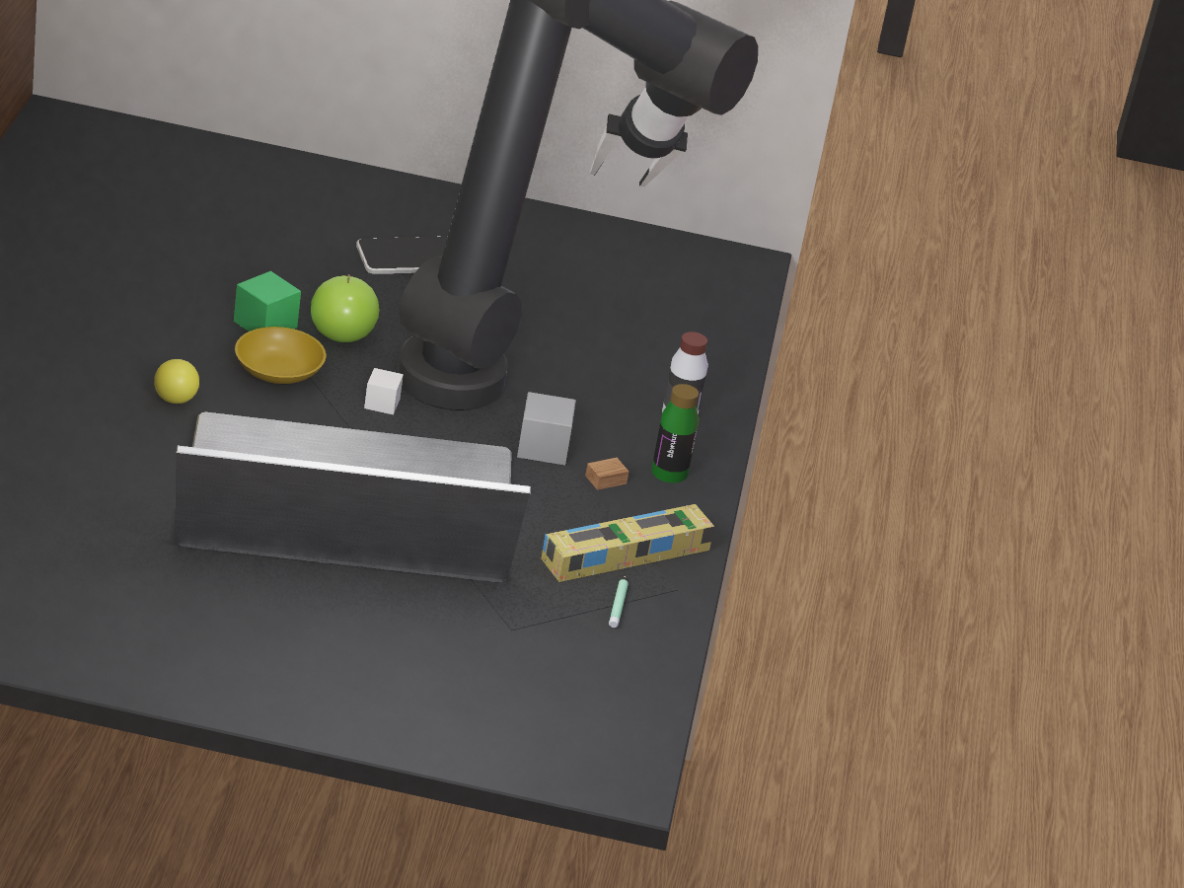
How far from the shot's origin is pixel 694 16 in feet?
11.008

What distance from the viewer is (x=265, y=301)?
11.443ft

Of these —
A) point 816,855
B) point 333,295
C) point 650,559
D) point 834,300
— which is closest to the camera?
point 650,559

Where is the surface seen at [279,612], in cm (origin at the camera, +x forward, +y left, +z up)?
(310.7, 32.5, -17.5)

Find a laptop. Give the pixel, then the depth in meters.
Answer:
[348, 497], 3.038 meters

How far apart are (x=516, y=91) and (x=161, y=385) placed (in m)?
0.518

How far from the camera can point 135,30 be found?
3.837m

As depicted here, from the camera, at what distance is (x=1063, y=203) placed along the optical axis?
5.900 m

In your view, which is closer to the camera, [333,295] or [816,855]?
[333,295]

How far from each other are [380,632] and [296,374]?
0.469 meters

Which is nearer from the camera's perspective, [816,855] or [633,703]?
[633,703]

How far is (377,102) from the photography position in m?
3.838

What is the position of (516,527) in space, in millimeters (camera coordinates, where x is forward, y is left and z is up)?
(3075, 78, -86)

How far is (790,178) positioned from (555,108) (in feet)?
1.026

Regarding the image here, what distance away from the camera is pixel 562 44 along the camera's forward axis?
329.3 cm

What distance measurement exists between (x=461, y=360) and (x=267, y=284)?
0.259 m

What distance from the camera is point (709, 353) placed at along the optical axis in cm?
363.7

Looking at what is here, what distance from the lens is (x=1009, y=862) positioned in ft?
14.012
